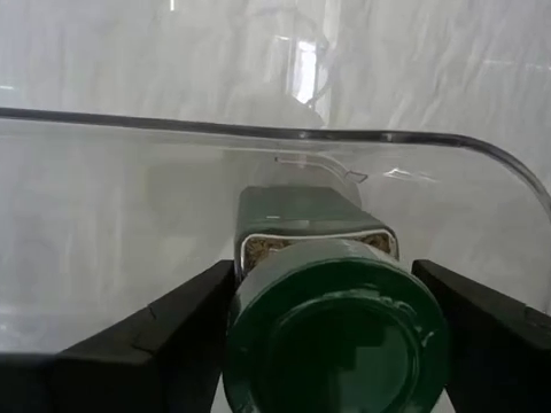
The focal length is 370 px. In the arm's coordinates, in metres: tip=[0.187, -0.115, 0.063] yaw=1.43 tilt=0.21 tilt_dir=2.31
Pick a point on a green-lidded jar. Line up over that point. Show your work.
Green-lidded jar: pixel (338, 339)
Spot straight below the gripper: (325, 275)
Offset right in the picture: about -0.005 m (measured in the arm's xy plane; from this camera angle, the point appears right of the landing spot)
Offset up in the picture: about -0.001 m
Picture right, in the arm's axes = (cos(yaw), sin(yaw)) = (cos(1.43), sin(1.43)) = (0.140, 0.990)
Picture up, in the arm's axes = (-sin(yaw), cos(yaw)) = (-0.990, 0.140)
Move = offset right * picture right + offset up * picture up = -0.005 * (0.140, 0.990) + (-0.001) * (-0.990, 0.140) = (0.000, -0.005) m
Target = tip + move = (0.187, -0.115) + (0.000, -0.005) = (0.187, -0.120) m
Length of the move = sqrt(0.000^2 + (-0.005)^2) = 0.005 m
Lined up before moving (within 0.02 m)? 0.005 < 0.02, so yes
